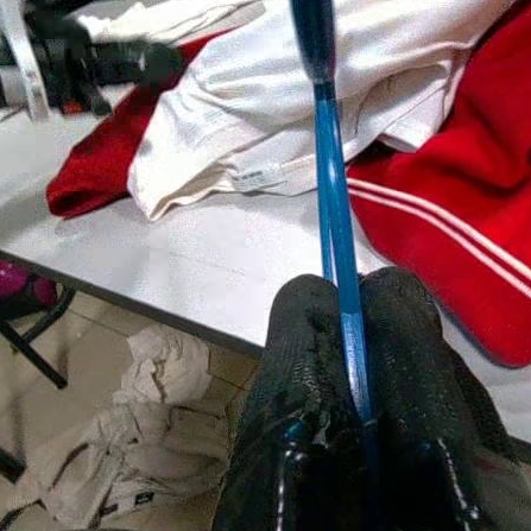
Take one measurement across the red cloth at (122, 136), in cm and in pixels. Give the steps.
True size ≈ 12.0 cm
Endpoints: (70, 216), (155, 88)
Size in pixels = √((155 - 70)² + (216 - 88)²) = 154 px
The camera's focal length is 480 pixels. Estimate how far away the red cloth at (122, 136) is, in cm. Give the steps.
Distance = focal length × true size / size in pixels = 480 × 12.0 / 154 = 37.4 cm
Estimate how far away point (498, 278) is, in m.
0.192
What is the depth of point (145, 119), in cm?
36.0
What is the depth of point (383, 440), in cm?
6.3
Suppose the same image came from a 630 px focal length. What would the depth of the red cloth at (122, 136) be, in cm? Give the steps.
Distance = focal length × true size / size in pixels = 630 × 12.0 / 154 = 49.1 cm
